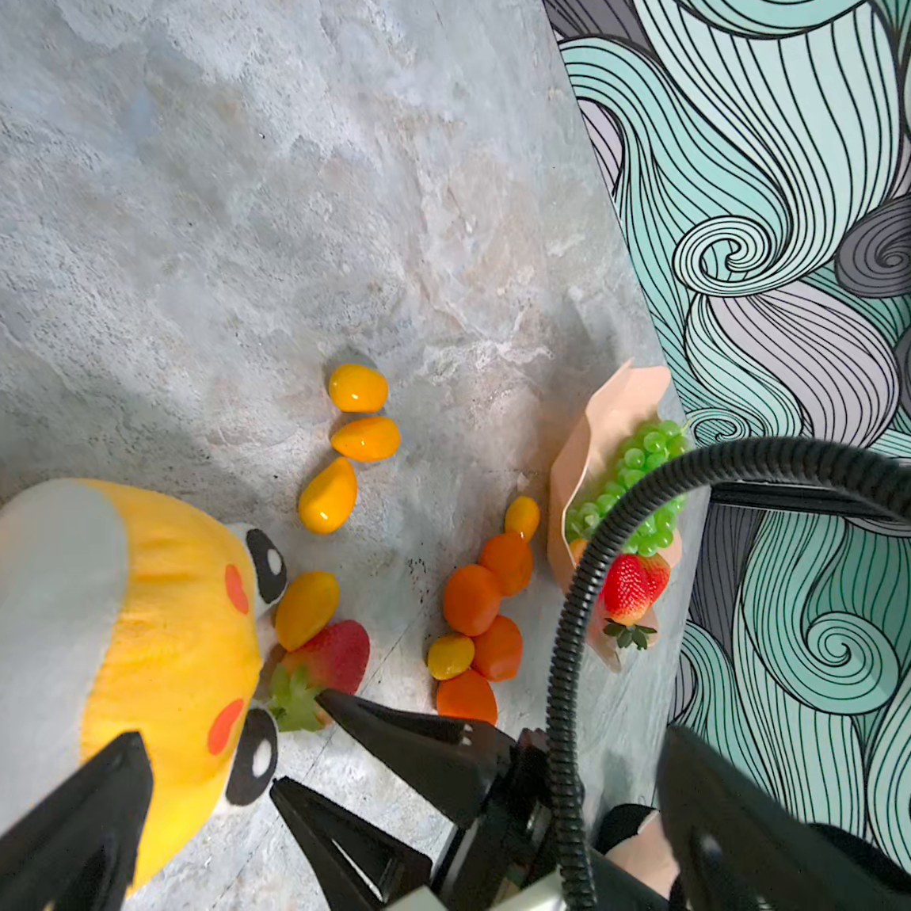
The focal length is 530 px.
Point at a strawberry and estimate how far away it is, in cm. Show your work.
Pixel: (636, 576)
Endpoints: (619, 646), (643, 556)
Apparent span = √((643 − 619)² + (646 − 556)²) = 93 px
True span ≈ 7.6 cm
Depth = focal length × true span ÷ apparent span = 530 × 7.6 ÷ 93 = 43.3 cm
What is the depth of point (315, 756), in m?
0.288
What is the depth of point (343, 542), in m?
0.296
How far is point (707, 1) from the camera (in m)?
0.432
